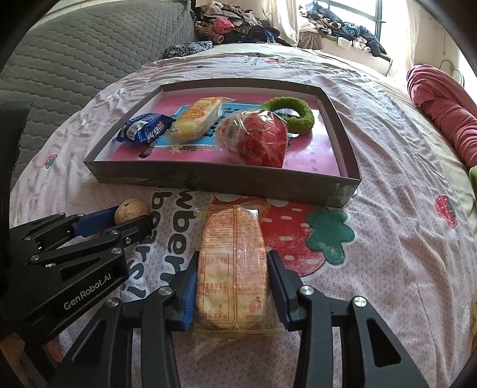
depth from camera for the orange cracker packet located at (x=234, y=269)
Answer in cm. The depth is 9cm.
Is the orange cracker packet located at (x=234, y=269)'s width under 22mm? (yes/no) no
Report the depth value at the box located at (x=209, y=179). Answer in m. I'd estimate 0.15m.
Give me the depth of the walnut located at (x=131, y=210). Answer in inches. About 6in.
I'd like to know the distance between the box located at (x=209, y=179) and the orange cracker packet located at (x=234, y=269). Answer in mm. That's roughly 86mm.
